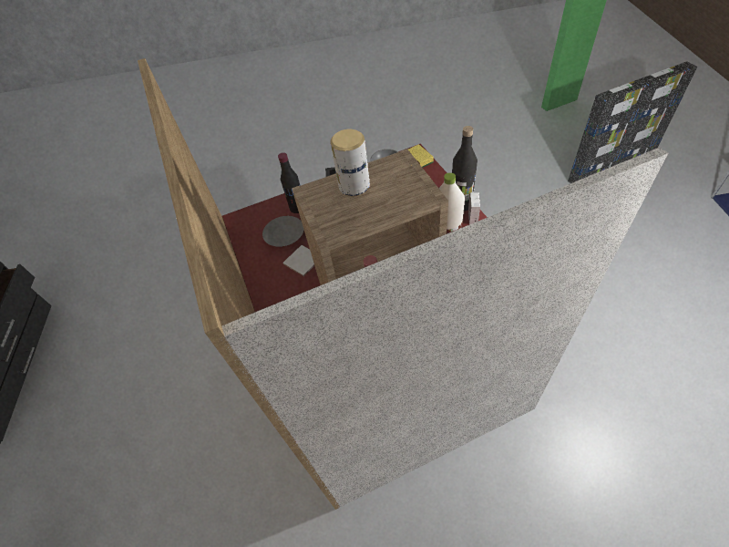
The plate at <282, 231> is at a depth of 5 feet.
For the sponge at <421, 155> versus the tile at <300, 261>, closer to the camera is the tile.
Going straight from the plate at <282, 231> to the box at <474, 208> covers 2 feet.
